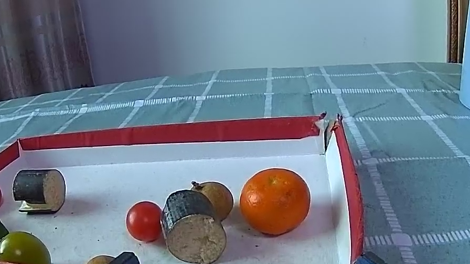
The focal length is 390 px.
- A vertical line sweeps across the photo from right to left. Which does it reach last, the orange at [274, 204] or the red cherry tomato at [146, 216]?
- The red cherry tomato.
- If the red cherry tomato at [146, 216] tows the orange at [274, 204] behind it, which way is the pair heading in the image, right or left?
- Left.
